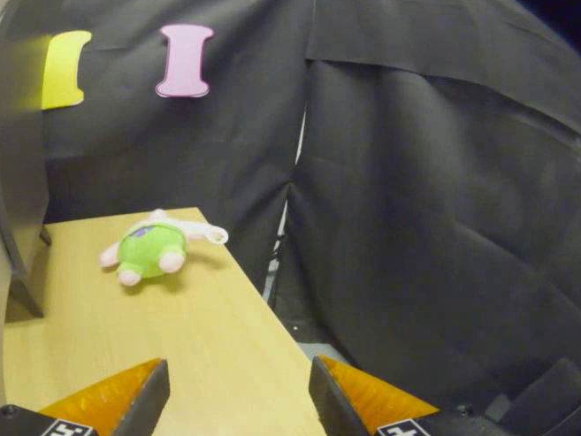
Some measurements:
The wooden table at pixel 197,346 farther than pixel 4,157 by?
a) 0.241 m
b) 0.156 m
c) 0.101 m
b)

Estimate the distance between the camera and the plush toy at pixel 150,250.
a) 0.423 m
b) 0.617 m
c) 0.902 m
a)

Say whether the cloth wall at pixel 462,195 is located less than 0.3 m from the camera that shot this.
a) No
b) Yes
a)

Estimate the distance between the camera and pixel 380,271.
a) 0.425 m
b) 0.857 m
b)

